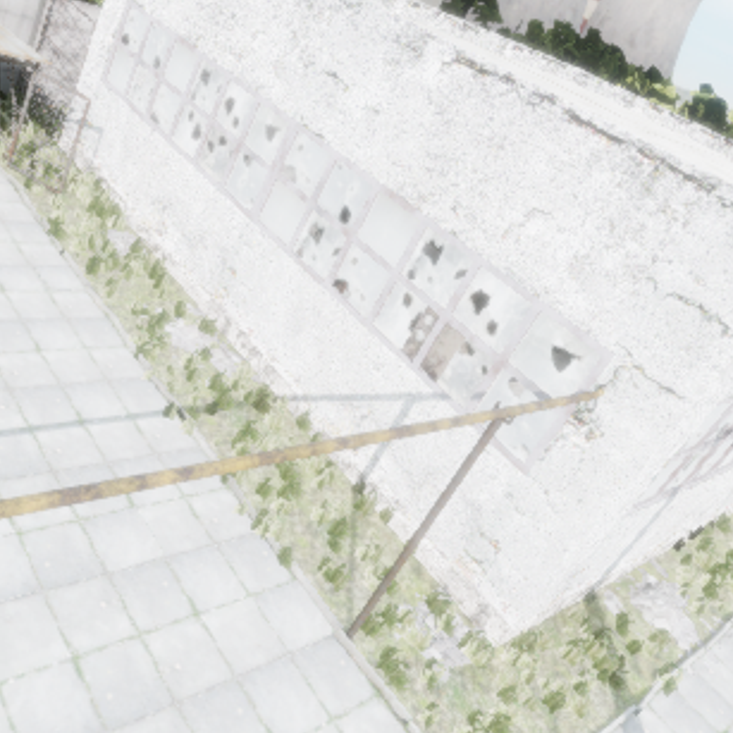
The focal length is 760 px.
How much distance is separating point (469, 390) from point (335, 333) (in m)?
6.78

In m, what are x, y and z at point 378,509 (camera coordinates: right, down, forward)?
(0.10, 2.62, 15.25)

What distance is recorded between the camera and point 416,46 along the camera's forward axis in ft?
45.3

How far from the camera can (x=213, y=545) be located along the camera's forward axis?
12.4 metres

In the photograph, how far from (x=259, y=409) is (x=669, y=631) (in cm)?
895

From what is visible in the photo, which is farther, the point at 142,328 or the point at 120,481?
the point at 142,328

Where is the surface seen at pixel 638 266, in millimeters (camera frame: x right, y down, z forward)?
(3819, -1539, 11865)

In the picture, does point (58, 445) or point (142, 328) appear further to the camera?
point (142, 328)

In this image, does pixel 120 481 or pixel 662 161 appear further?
pixel 662 161

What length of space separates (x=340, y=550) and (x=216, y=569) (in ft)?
7.98

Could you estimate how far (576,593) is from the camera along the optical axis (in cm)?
1558

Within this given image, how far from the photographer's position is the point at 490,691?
13104 millimetres

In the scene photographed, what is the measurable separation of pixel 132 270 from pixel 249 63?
5665mm

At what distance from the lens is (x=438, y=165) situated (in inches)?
542

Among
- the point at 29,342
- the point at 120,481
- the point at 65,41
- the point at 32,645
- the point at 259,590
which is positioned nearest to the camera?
the point at 120,481

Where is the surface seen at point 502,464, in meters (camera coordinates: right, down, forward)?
(2.10, 1.51, 13.53)

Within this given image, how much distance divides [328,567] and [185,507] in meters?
2.51

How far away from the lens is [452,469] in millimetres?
14141

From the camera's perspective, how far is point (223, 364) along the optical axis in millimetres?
16717

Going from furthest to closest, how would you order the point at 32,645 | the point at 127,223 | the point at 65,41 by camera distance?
the point at 65,41 > the point at 127,223 > the point at 32,645

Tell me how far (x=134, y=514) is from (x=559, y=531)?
21.7ft

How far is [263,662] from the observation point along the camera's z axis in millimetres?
11148

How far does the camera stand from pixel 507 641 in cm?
1426
